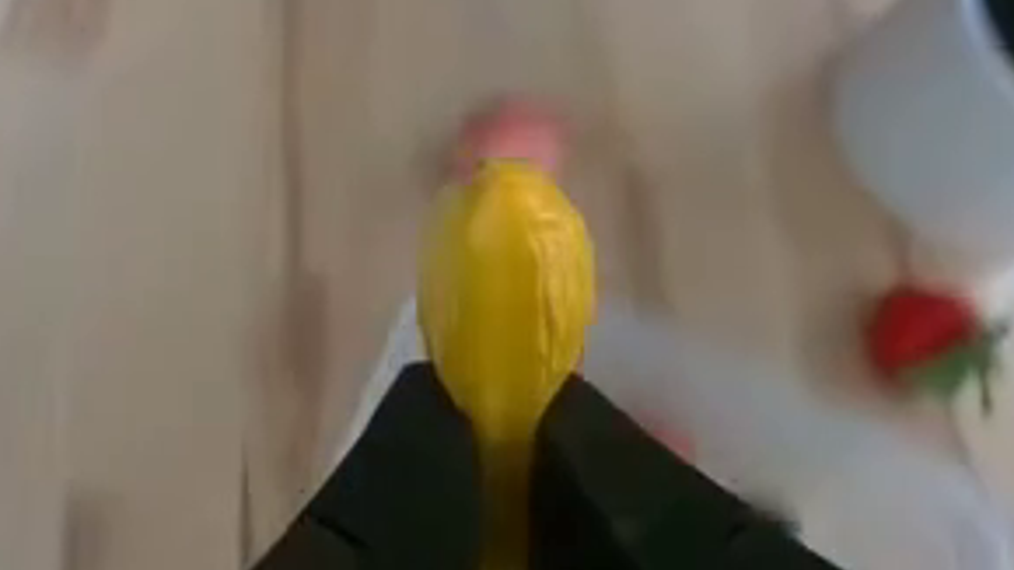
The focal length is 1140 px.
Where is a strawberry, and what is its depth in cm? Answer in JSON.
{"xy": [931, 337], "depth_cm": 35.0}
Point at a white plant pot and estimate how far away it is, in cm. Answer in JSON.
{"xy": [980, 159], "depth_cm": 36.0}
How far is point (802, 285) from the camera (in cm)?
37.6
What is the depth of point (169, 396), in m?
0.305
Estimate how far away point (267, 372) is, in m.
0.315
